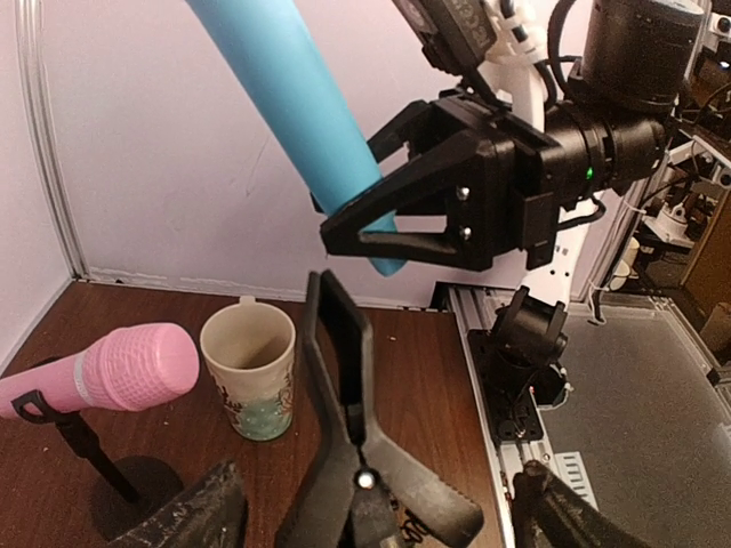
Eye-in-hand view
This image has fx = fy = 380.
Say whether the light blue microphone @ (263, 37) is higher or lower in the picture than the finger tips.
higher
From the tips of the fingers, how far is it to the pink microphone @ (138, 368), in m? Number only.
0.13
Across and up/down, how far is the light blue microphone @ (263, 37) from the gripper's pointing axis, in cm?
4 to the left; 12 up
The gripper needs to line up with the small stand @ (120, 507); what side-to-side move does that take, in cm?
26 to the left
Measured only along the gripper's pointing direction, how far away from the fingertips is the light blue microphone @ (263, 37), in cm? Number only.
7
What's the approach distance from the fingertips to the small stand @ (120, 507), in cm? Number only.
10
